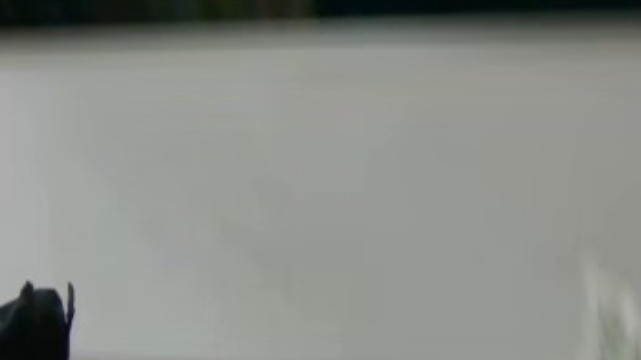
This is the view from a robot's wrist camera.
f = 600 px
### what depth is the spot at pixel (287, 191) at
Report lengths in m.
0.650 metres

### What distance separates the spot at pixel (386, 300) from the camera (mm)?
646 millimetres

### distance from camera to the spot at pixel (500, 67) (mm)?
586 millimetres

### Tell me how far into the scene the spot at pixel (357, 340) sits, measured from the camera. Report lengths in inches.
26.0 inches

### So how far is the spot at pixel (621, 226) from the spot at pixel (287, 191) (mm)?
346 millimetres

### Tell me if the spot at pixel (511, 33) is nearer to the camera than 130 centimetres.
yep

